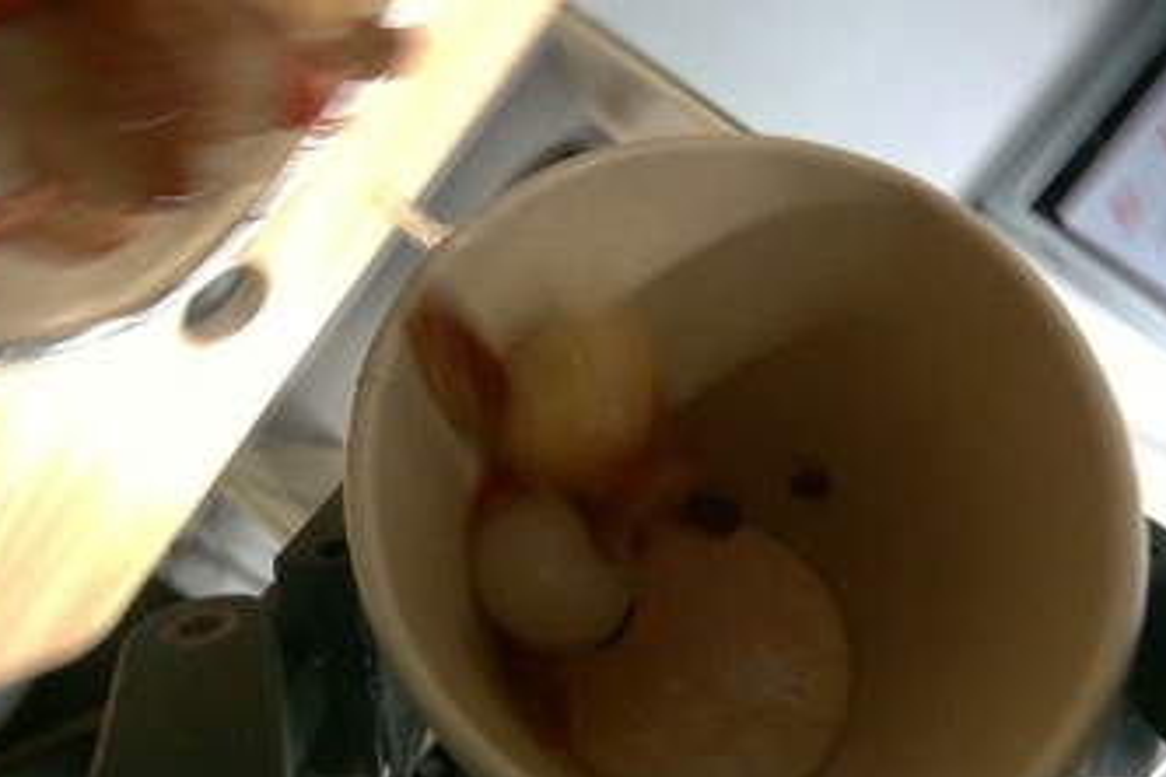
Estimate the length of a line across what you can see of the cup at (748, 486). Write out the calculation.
Physical size ≈ 7.1 cm
Edge pixels: (348, 486), (1136, 486)
Size in the image = 1136 - 348 = 788 px
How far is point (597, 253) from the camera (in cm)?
9.3
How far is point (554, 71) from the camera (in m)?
1.72
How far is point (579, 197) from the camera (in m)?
0.09
